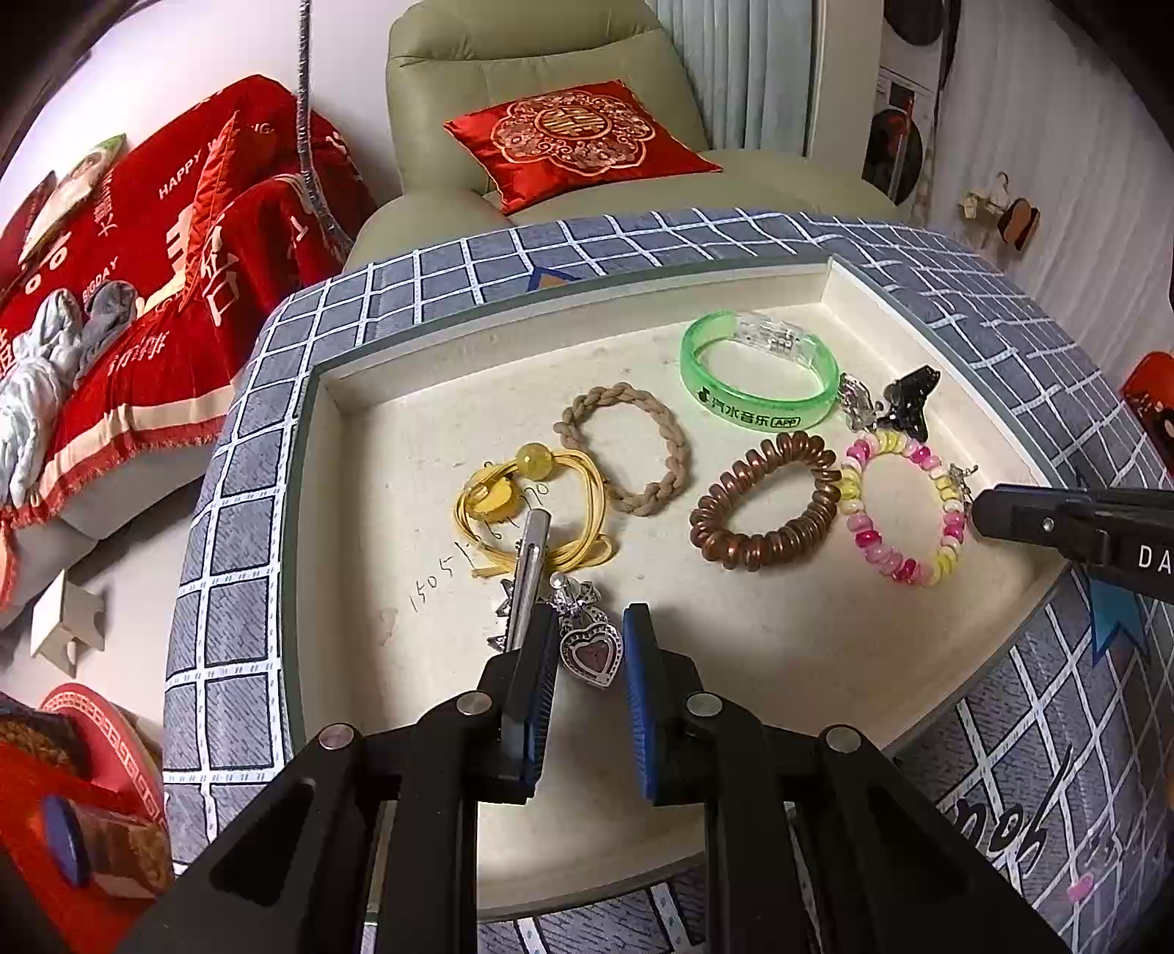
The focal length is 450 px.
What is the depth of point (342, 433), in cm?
18.4
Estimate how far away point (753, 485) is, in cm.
15.8
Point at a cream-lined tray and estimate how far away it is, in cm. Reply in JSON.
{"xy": [389, 624], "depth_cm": 13.6}
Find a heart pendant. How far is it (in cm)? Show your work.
Location: (593, 650)
Edge pixels: (577, 677), (605, 620)
Size in the image = √((605 − 577)² + (677 − 620)²) = 64 px
Physical size ≈ 1.8 cm
Depth = focal length × physical size ÷ size in the image = 450 × 1.8 ÷ 64 = 12.7 cm
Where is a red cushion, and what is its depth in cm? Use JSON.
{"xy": [552, 144], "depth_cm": 61.0}
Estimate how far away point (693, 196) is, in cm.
57.9
